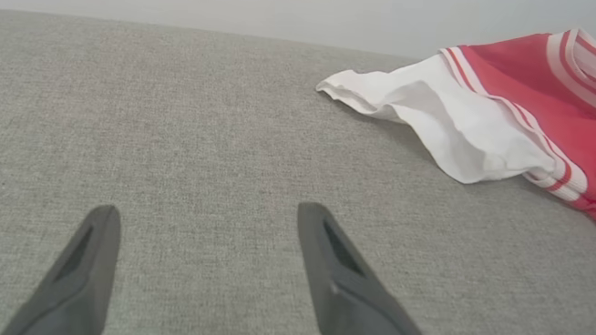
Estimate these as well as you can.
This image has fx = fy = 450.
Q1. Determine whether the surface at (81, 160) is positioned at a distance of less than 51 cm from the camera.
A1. yes

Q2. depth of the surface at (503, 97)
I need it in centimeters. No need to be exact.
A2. 34 cm

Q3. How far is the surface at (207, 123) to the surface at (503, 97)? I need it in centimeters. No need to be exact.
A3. 21 cm

